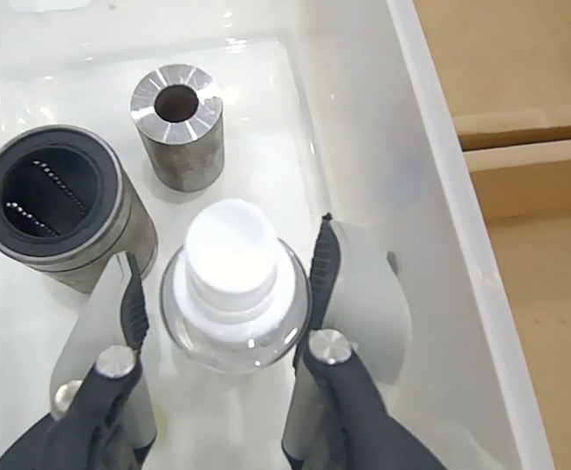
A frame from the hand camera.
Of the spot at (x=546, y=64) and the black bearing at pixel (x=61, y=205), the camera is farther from the spot at (x=546, y=64).
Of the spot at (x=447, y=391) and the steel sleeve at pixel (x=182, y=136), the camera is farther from the steel sleeve at pixel (x=182, y=136).
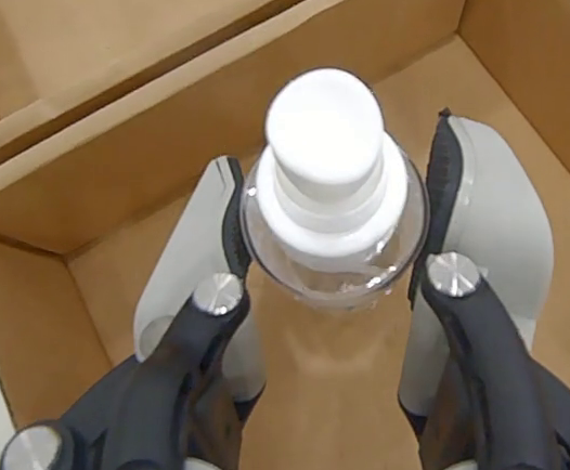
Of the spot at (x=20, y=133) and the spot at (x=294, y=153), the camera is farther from the spot at (x=20, y=133).
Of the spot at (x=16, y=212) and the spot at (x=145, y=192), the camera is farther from the spot at (x=145, y=192).
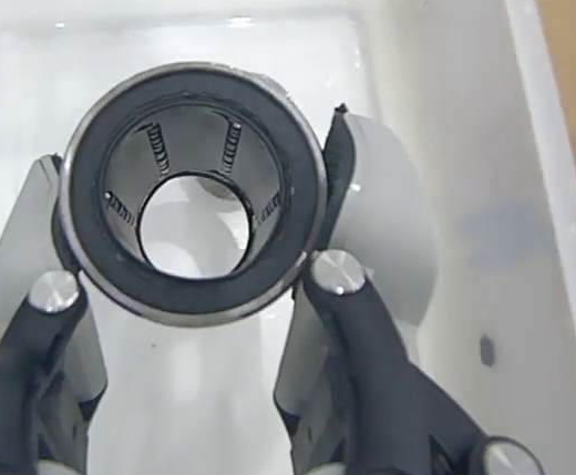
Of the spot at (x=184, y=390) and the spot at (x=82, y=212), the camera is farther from the spot at (x=184, y=390).
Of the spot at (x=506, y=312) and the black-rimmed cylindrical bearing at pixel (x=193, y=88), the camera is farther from the spot at (x=506, y=312).
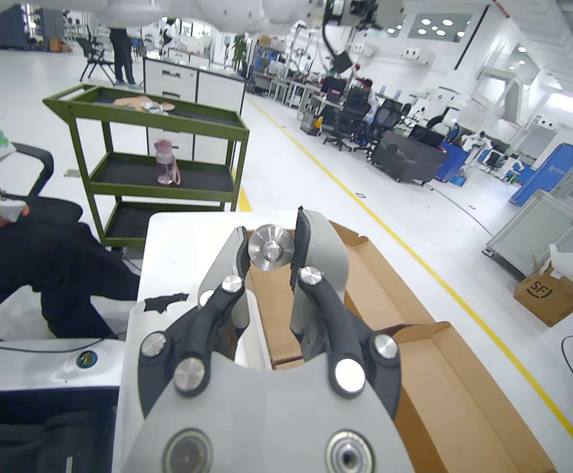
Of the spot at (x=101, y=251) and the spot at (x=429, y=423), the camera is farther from the spot at (x=101, y=251).
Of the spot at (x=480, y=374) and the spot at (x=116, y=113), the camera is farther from the spot at (x=116, y=113).
